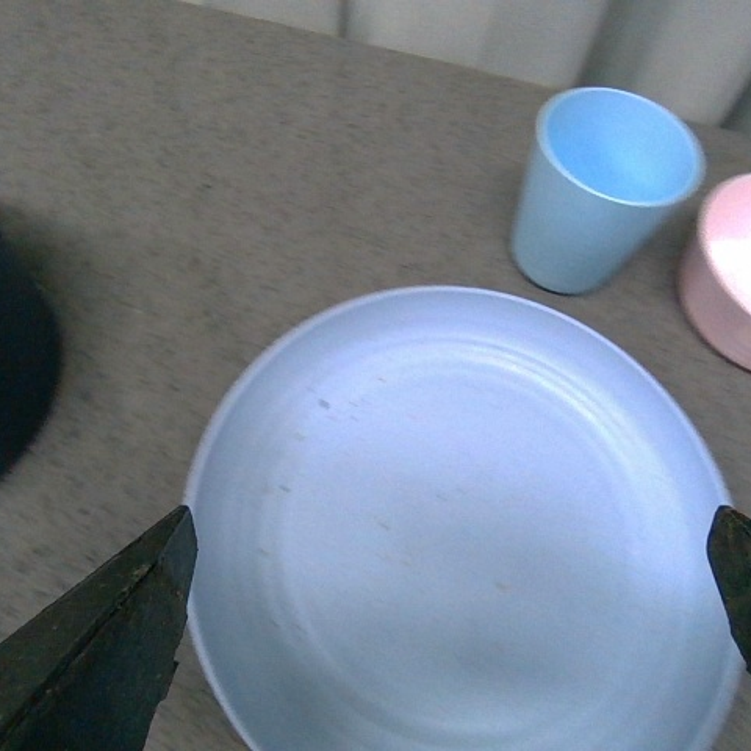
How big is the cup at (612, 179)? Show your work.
Physical size ≈ 9.7 cm
Edges: (588, 289), (632, 94)
Size in the image = sqrt((632 - 588)^2 + (289 - 94)^2) = 200 px
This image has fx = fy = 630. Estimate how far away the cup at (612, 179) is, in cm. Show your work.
Distance = focal length * physical size / size in the image = 630 * 9.7 / 200 = 30.6 cm
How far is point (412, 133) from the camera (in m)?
0.393
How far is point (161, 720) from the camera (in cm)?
22.7
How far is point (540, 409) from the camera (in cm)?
29.4
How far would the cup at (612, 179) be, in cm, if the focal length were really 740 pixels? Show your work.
Distance = focal length * physical size / size in the image = 740 * 9.7 / 200 = 35.9 cm
